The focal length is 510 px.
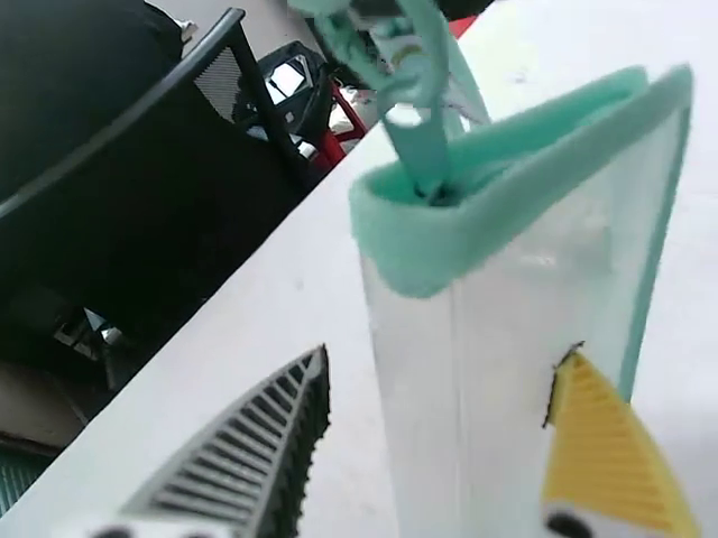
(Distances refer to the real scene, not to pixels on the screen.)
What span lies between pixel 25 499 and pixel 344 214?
0.493 m

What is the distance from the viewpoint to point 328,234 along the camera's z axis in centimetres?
63.1

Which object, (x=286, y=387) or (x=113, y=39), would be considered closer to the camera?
(x=286, y=387)

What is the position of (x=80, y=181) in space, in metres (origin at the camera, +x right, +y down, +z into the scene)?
(-0.372, -0.119, 0.682)

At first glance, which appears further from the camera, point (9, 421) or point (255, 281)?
point (9, 421)

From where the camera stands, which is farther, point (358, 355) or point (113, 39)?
point (113, 39)

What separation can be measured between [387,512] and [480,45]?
673mm

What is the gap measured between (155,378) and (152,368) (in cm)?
2.2

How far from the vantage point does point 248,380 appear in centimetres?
53.1

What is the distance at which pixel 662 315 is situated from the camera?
1.212 feet

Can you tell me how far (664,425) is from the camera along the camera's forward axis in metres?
0.323

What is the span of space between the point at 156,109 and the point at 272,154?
0.247 meters

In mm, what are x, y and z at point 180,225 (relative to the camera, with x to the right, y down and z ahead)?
(-291, -72, 828)

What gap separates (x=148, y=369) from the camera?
0.628m

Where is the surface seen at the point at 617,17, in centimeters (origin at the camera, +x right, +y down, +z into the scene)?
(33.2, -32.4, 65.0)

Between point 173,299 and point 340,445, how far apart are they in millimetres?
570

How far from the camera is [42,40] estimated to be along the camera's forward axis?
68.0 centimetres

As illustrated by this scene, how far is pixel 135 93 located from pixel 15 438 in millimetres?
867

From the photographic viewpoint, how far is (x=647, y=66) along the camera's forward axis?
0.555 m

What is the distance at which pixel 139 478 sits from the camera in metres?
0.513

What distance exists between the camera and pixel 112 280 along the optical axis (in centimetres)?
80.0

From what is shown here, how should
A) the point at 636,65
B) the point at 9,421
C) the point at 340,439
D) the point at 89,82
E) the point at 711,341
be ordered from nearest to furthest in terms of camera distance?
the point at 711,341 → the point at 340,439 → the point at 636,65 → the point at 89,82 → the point at 9,421

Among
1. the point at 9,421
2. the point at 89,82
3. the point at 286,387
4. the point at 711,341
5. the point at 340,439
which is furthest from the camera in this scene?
the point at 9,421
